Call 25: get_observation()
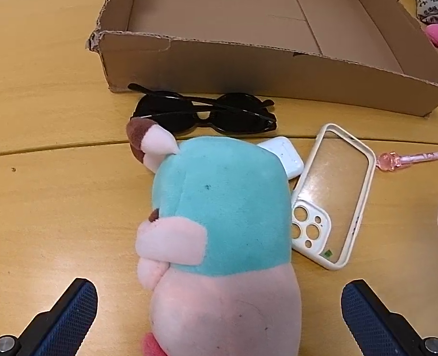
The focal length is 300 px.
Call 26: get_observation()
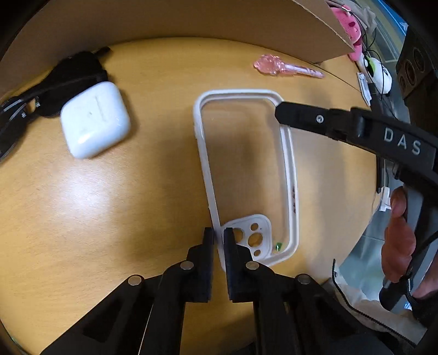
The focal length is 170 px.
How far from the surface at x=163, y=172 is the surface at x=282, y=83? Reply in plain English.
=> The Euclidean distance from the surface at x=282, y=83 to the surface at x=163, y=172 measures 14.7 cm.
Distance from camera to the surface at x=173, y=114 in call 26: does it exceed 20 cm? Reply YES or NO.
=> NO
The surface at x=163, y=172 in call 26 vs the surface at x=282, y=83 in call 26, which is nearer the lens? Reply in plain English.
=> Between the surface at x=163, y=172 in call 26 and the surface at x=282, y=83 in call 26, the one that comes first in depth is the surface at x=163, y=172 in call 26.
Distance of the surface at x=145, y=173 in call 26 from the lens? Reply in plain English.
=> Along the camera's viewing axis, the surface at x=145, y=173 in call 26 is 10.5 cm out.
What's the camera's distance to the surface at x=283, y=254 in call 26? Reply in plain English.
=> The range from the camera to the surface at x=283, y=254 in call 26 is 15.5 cm.
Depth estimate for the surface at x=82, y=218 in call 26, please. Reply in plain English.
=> Along the camera's viewing axis, the surface at x=82, y=218 in call 26 is 8.9 cm out.
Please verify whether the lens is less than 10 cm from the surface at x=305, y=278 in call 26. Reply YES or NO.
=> YES
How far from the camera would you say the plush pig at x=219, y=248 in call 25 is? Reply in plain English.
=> Judging by eye, the plush pig at x=219, y=248 in call 25 is 14.0 cm from the camera.
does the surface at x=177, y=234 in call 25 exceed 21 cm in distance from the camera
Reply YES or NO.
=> NO
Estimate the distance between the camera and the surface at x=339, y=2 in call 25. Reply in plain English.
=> The surface at x=339, y=2 in call 25 lies at roughly 36.9 cm from the camera.
